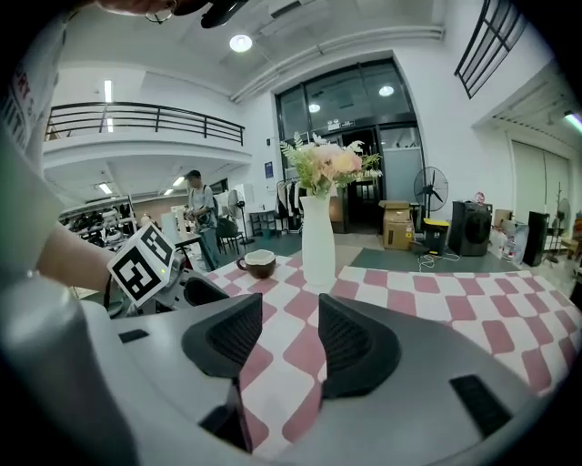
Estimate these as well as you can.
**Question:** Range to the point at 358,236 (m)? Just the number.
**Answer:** 3.00

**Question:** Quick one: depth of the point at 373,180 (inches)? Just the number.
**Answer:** 110

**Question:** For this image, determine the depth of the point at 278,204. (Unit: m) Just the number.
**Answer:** 3.72

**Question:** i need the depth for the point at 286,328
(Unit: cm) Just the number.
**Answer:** 23

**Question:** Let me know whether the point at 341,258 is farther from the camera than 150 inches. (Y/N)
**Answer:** N.

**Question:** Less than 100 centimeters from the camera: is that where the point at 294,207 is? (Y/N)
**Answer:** N.

